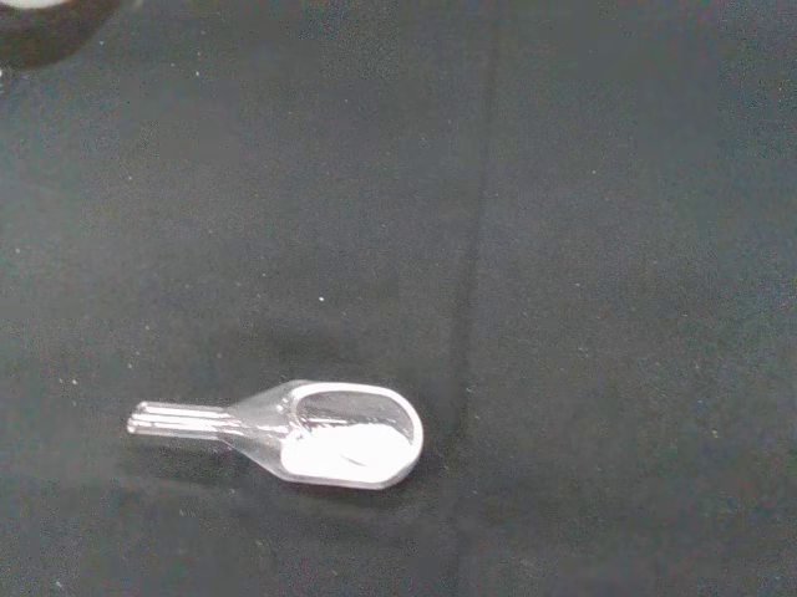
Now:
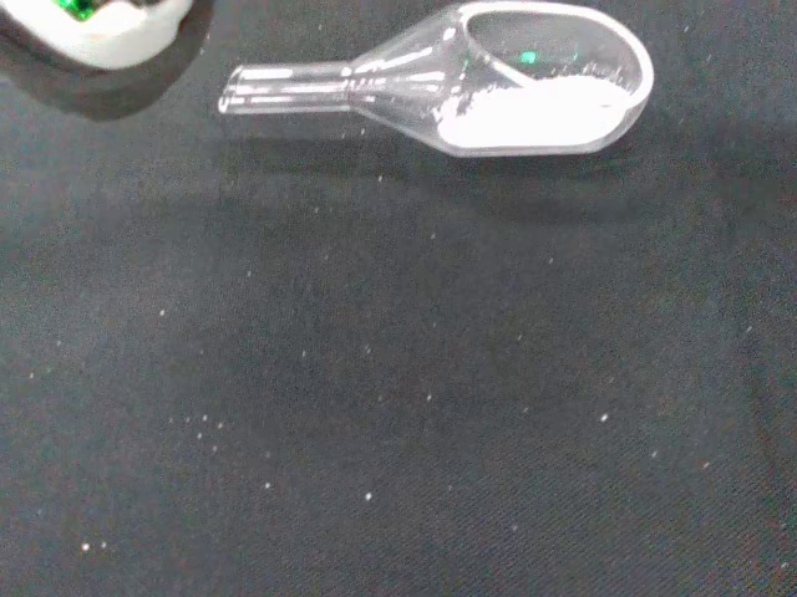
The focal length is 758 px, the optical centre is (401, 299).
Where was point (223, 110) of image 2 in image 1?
[131, 430]
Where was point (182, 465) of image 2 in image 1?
out of view
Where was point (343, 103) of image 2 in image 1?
[213, 435]
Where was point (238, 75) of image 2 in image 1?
[143, 408]
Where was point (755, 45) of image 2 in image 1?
[504, 412]
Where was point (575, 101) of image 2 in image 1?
[369, 451]
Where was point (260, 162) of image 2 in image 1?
[152, 467]
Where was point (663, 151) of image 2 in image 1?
[427, 489]
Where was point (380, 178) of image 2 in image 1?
[233, 490]
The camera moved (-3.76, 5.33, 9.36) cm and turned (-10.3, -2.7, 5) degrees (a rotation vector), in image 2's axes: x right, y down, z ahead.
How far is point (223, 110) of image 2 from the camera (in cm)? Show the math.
In image 1: (131, 430)
Lens distortion: small
With the camera's turn undone = (131, 430) rotated by (10.3, 2.7, -5) degrees = (181, 312)
Shift in y = 312 - 110 = 202 px
Pixels from centre = 312 - 299 = 13 px
Depth = (focal length * move down - pixels from centre * move ahead) / shift = (758 * 5.33 - 13 * 9.36) / 202 = (4040.14 - 121.68) / 202 = 3918.46 / 202 = 19.4 cm
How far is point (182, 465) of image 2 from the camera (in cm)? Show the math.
In image 1: out of view, so can't triangulate
Estimated depth ≈ 15.9 cm
